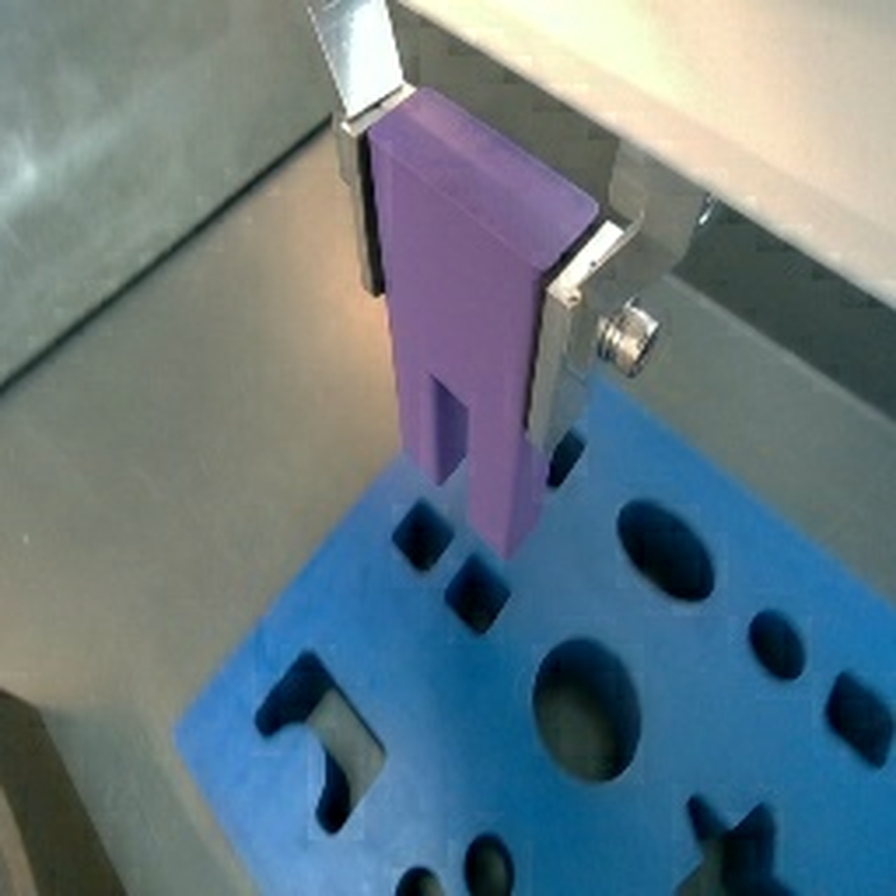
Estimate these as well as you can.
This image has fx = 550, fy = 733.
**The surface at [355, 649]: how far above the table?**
5.0 cm

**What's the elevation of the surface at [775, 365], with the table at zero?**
0.0 cm

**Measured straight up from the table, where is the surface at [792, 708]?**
5.1 cm

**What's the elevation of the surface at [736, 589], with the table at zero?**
5.0 cm

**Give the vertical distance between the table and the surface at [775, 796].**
5.1 cm

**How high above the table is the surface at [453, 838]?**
5.1 cm

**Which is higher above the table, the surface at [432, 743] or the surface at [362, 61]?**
The surface at [362, 61]

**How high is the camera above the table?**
27.8 cm

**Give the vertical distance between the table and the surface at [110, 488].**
0.0 cm

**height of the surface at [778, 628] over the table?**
4.4 cm

